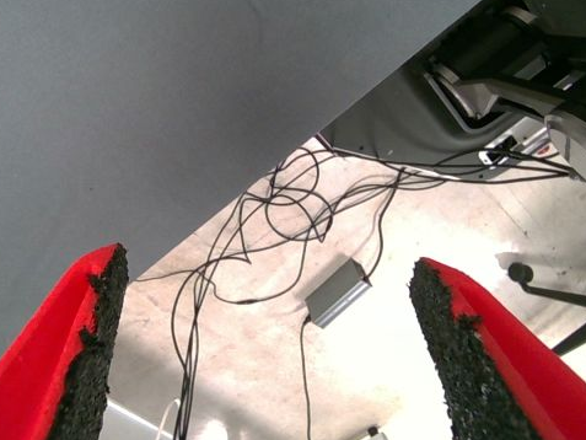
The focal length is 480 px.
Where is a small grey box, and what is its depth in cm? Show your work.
Location: (347, 284)
Edge pixels: (310, 317), (363, 269)
Apparent span = √((363 - 310)² + (317 - 269)²) = 72 px
Physical span ≈ 22.2 cm
Depth = focal length × physical span / apparent span = 480 × 22.2 / 72 = 148.0 cm
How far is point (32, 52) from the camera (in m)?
0.219
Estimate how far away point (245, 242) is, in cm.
138.5
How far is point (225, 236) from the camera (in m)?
1.368
